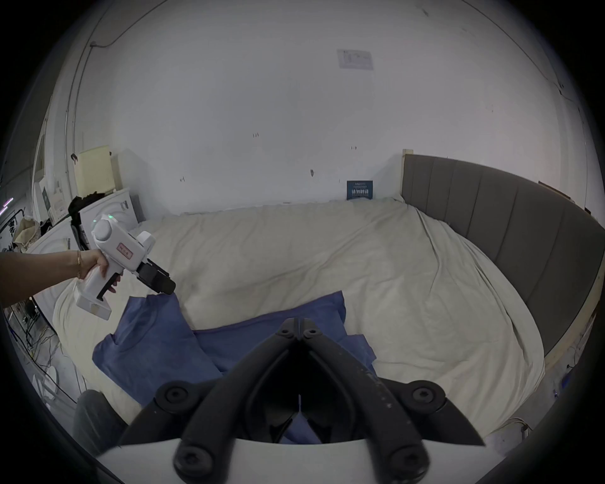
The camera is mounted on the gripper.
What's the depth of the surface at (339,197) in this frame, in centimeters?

about 113.2 cm

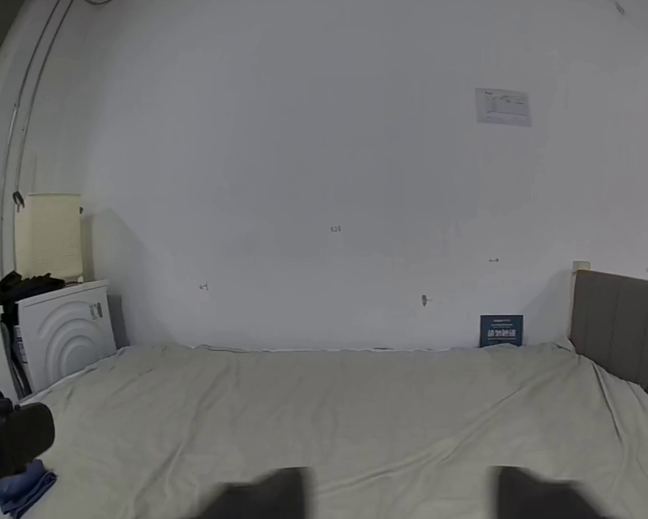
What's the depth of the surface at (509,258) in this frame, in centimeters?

about 107.7 cm

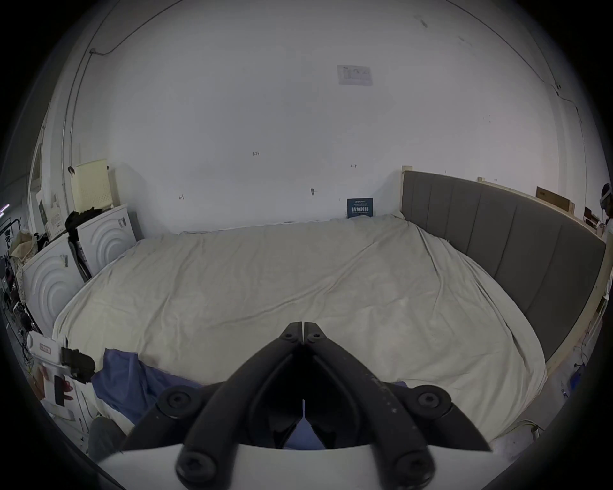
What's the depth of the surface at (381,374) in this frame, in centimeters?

about 25.9 cm

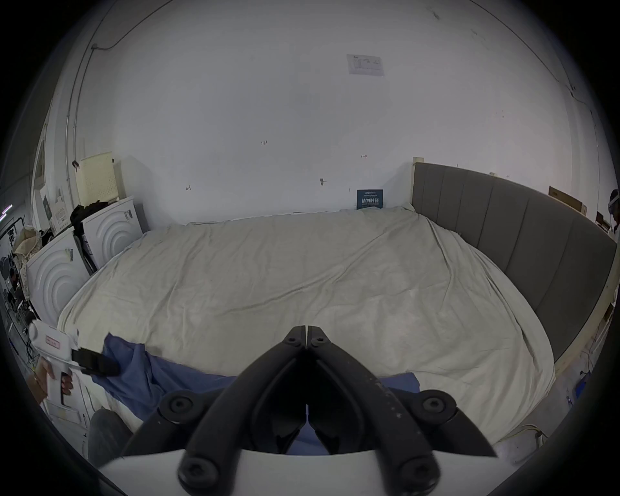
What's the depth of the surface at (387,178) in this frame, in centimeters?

about 105.3 cm

